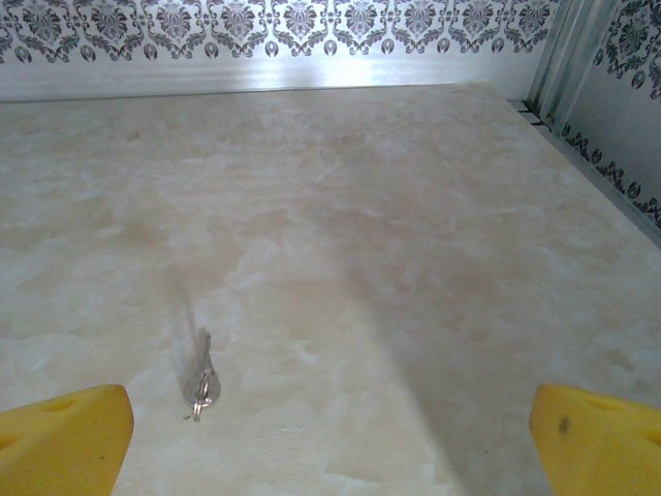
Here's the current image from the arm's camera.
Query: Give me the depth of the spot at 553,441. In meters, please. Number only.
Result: 0.087
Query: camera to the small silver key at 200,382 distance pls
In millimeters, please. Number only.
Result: 192
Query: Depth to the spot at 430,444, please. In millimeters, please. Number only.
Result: 172
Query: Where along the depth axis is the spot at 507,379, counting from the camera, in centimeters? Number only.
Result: 19.5
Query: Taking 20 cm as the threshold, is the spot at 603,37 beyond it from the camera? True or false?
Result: true
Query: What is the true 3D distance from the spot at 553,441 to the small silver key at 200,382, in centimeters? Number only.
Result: 15.3
